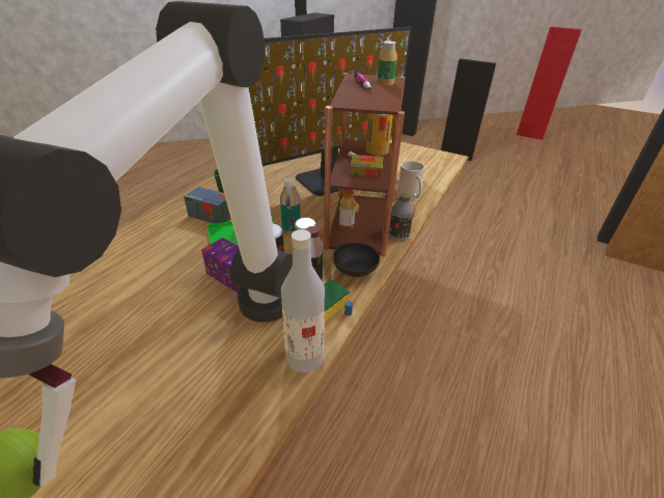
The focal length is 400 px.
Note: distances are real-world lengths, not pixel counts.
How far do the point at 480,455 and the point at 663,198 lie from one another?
5.116 ft

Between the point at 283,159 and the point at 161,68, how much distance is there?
0.857 metres

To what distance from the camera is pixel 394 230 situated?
1.110 m

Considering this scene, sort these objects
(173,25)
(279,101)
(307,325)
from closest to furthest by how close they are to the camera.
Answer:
1. (173,25)
2. (307,325)
3. (279,101)

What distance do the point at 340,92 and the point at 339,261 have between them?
1.364 feet

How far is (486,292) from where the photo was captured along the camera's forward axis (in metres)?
1.916

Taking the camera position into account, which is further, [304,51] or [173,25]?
[304,51]

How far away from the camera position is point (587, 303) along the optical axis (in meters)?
1.869

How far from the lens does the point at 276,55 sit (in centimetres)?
107.7

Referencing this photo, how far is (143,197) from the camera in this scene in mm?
2554

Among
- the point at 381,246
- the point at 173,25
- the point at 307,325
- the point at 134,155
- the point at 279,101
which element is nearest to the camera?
the point at 134,155

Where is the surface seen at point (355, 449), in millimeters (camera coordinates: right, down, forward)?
(76, 657, 1296)

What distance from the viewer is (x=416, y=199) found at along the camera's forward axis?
130.7 cm

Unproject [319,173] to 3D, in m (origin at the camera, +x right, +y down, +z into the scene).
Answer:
(-0.047, -0.272, 1.434)

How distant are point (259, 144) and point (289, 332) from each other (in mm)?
681

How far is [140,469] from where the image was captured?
2.042 ft

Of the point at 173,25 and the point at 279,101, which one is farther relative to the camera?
the point at 279,101

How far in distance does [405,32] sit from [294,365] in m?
1.080

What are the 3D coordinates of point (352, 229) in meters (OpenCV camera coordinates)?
(0.059, -0.056, 1.157)

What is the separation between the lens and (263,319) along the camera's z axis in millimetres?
861

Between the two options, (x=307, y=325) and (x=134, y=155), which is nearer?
(x=134, y=155)

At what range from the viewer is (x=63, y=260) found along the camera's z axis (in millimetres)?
301

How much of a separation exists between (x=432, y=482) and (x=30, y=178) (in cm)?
132.8
